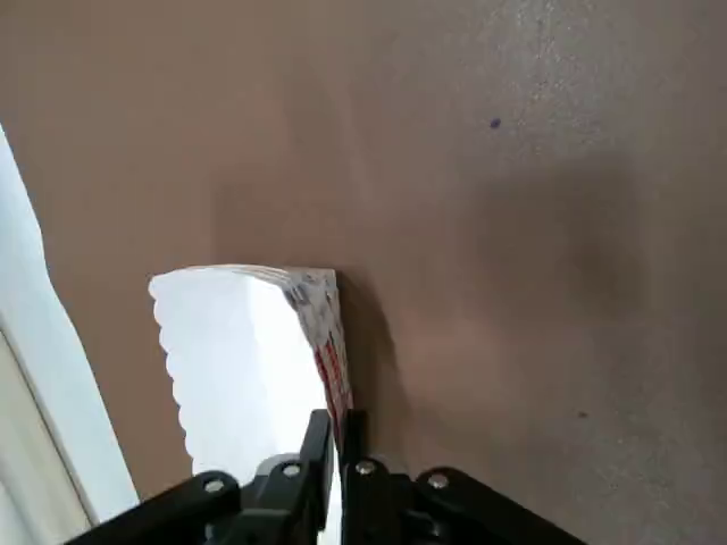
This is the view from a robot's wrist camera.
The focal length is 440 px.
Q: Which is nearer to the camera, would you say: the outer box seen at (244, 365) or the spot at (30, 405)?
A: the outer box seen at (244, 365)
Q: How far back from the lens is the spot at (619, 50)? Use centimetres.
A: about 11.9 cm
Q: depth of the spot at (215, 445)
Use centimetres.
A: about 20.2 cm
